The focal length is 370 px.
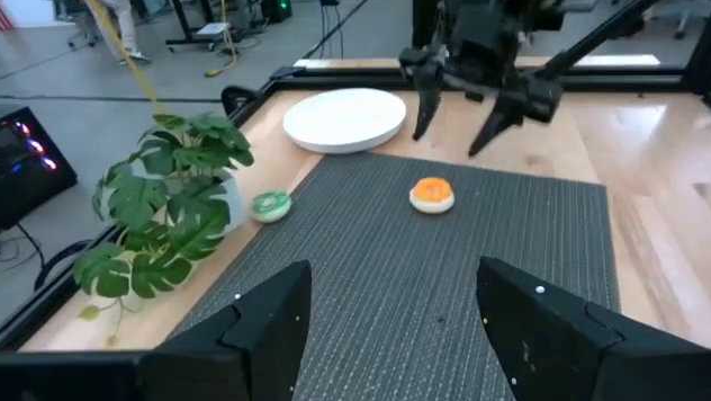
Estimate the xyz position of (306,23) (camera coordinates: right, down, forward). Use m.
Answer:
(-0.624, -2.258, 4.651)

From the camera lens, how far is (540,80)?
365 mm

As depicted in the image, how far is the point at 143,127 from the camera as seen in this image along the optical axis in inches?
107.82

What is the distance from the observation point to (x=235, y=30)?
171.95 inches

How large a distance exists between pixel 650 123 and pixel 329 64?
0.60 metres

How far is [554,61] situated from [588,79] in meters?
0.07

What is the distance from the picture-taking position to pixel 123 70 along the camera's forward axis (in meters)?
3.91

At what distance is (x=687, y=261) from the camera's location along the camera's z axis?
32.7 cm

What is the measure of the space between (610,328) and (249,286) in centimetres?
33.6

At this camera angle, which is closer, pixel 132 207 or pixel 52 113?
pixel 132 207

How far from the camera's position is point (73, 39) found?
5.00 meters

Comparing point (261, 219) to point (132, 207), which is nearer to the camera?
point (132, 207)

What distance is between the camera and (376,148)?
21.03 inches

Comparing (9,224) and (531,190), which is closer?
(531,190)

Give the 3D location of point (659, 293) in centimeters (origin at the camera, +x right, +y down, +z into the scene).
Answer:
(26.0, 7.9, 30.5)

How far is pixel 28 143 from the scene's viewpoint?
200.5 centimetres

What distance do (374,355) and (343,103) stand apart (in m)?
0.46

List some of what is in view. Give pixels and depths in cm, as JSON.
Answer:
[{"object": "small green donut", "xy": [270, 205], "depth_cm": 42.9}, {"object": "potted plant", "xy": [163, 201], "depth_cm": 33.1}]
